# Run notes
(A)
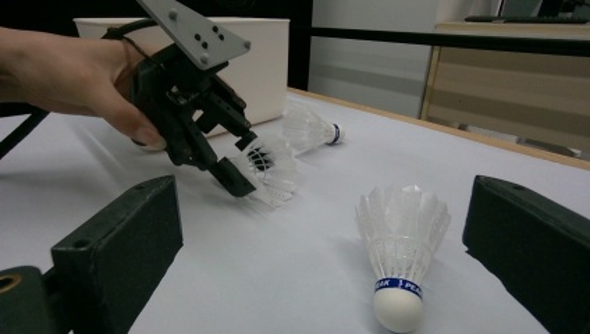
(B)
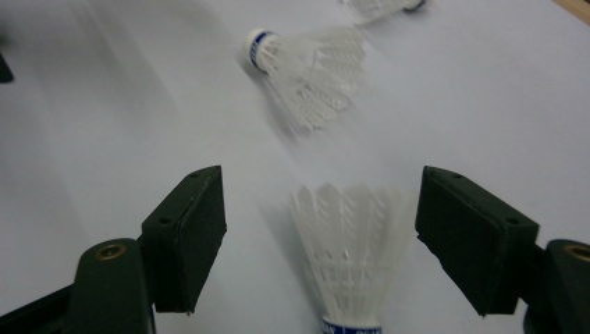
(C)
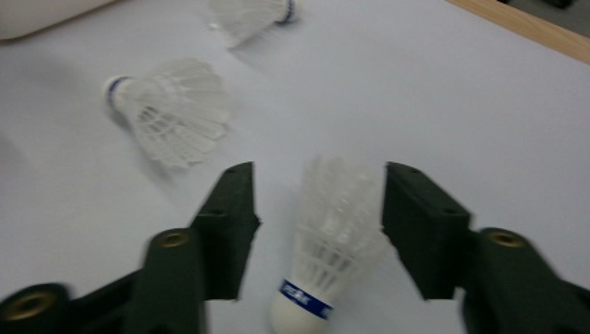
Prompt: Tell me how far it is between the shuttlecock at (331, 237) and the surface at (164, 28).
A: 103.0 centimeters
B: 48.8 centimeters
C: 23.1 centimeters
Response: C

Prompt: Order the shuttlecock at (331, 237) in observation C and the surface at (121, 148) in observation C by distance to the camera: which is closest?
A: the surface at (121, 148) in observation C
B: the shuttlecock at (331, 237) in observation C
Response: B

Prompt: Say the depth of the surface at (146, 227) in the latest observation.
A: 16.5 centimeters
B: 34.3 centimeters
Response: A

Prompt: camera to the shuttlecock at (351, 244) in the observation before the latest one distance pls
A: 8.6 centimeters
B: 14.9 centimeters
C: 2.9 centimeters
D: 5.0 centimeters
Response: B

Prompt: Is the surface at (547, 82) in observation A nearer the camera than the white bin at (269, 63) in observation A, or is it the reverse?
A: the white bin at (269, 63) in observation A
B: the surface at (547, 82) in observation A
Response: A

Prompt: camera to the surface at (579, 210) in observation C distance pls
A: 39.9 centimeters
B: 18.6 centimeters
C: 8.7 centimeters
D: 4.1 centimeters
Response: B

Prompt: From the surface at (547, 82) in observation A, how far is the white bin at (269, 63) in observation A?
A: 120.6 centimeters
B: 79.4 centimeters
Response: A

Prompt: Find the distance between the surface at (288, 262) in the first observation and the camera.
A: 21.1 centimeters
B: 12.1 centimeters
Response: A

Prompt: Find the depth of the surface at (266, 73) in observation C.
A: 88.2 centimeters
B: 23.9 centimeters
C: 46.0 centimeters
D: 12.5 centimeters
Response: B

